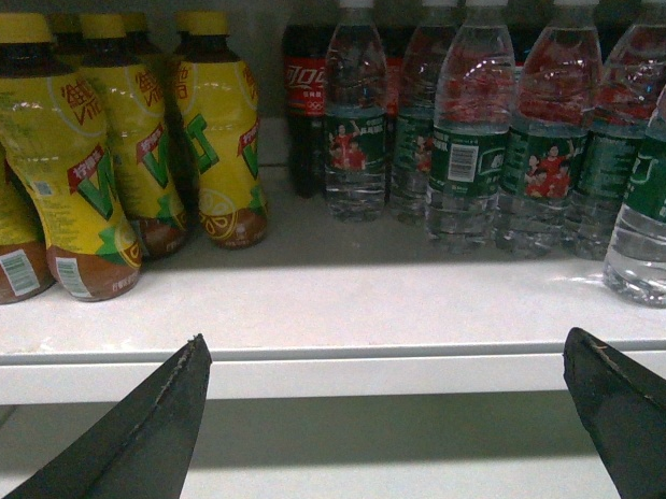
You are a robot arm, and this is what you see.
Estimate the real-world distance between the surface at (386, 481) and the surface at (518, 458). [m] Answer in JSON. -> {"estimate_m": 0.151}
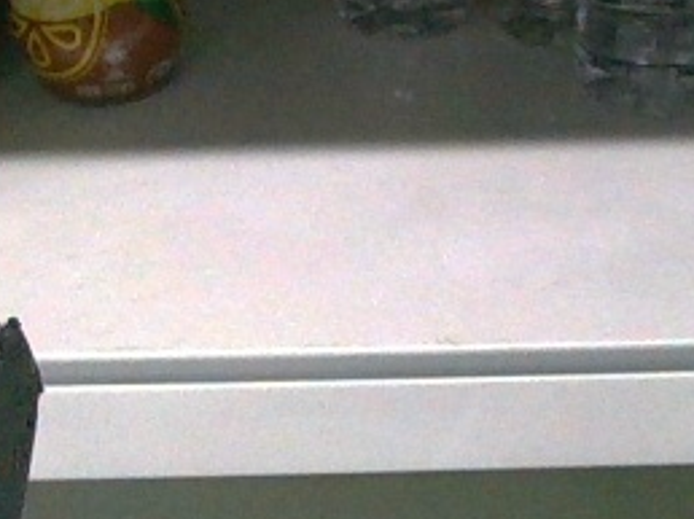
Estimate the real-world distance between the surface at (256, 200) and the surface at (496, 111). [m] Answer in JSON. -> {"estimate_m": 0.108}
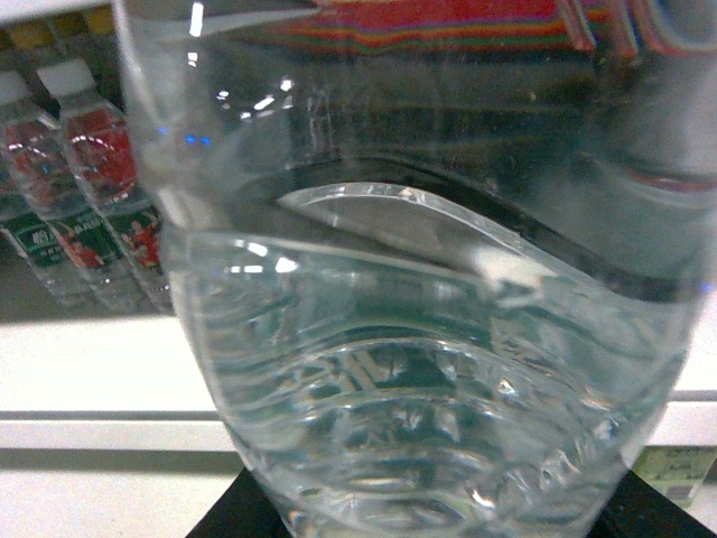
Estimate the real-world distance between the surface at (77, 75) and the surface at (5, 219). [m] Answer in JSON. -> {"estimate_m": 0.170}
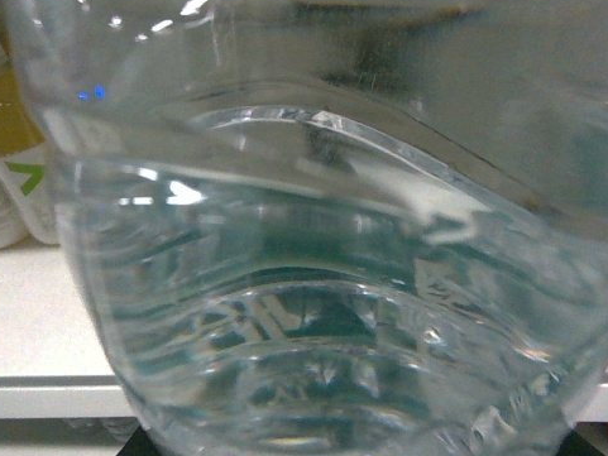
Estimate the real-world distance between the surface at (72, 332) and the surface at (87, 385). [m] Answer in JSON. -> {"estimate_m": 0.058}
